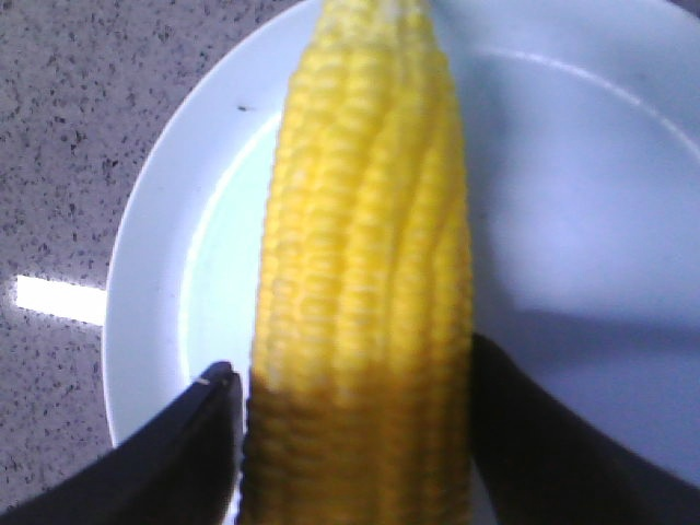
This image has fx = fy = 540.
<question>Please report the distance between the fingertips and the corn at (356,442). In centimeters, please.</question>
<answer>2.0</answer>
